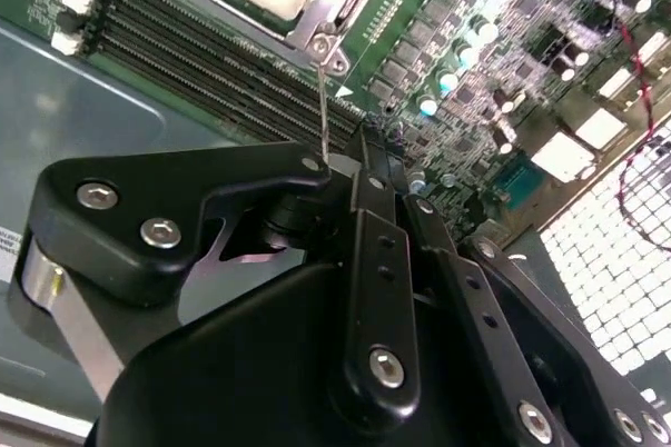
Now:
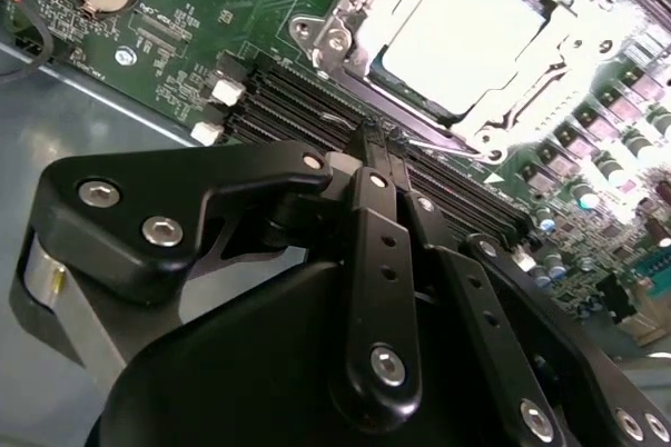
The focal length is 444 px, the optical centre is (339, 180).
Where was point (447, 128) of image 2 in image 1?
[285, 37]
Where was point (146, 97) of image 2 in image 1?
[19, 18]
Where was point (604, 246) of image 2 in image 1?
[462, 161]
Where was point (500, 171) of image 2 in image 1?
[347, 84]
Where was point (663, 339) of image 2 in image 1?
[514, 242]
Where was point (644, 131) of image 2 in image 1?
[469, 38]
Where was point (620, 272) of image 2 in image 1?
[483, 190]
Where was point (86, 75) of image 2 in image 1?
out of view
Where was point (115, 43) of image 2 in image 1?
out of view
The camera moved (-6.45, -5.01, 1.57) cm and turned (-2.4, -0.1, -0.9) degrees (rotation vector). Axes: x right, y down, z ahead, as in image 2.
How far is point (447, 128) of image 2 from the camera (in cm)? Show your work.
Match in image 1: (285, 37)
Lens distortion: small
With the camera's turn undone = (285, 37) rotated by (2.4, 0.1, 0.9) degrees = (287, 15)
Shift in x = 287 - 447 = -160 px
Pixels from centre = 287 - 339 = -52 px
Depth = (focal length × move right - pixels from centre × move ahead) / shift = (444 × (-6.45) - (-52) × 1.57) / (-160) = (-2863.8 - (-81.64)) / (-160) = -2782.16 / (-160) = 17.4 cm
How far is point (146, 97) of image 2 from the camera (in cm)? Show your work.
Match in image 1: (19, 18)
Lens distortion: small
With the camera's turn undone = (19, 18) rotated by (2.4, 0.1, 0.9) degrees = (18, -8)
Shift in x = 18 - 146 = -128 px
Pixels from centre = 18 - 339 = -321 px
Depth = (focal length × move right - pixels from centre × move ahead) / shift = (444 × (-6.45) - (-321) × 1.57) / (-128) = (-2863.8 - (-503.97)) / (-128) = -2359.83 / (-128) = 18.4 cm
